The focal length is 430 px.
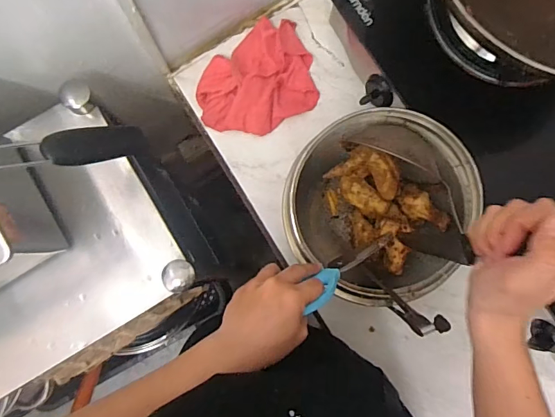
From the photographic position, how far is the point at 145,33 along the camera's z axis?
0.56 m

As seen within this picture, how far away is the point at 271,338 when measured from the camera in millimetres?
384

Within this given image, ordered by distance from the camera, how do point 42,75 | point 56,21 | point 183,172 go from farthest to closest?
point 183,172 > point 42,75 > point 56,21

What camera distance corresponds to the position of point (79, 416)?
1.172 ft

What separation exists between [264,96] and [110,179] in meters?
0.25

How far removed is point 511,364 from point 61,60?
57.8 centimetres

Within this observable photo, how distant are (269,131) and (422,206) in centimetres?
24.3

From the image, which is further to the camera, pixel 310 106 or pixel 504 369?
pixel 310 106

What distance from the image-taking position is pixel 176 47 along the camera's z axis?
0.64 metres

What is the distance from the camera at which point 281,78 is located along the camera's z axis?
2.087ft

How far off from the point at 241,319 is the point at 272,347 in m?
0.04

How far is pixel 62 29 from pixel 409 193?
1.540 ft

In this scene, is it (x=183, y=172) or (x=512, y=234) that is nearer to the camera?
(x=512, y=234)

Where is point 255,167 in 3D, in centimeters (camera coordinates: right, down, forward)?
(-3.3, -6.1, 63.6)

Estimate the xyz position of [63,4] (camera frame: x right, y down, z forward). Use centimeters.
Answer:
(-23.0, -21.9, 46.0)

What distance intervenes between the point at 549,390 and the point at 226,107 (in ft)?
2.04

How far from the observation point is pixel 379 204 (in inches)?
22.00

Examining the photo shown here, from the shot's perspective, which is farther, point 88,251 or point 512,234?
point 88,251

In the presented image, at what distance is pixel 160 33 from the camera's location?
0.61 metres

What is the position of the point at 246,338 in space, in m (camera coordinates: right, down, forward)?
(-0.028, 0.115, 0.379)

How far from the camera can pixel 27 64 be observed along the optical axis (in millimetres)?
529

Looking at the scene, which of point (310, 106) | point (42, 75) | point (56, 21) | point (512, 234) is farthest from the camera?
point (310, 106)

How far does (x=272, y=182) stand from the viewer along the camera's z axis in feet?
2.11
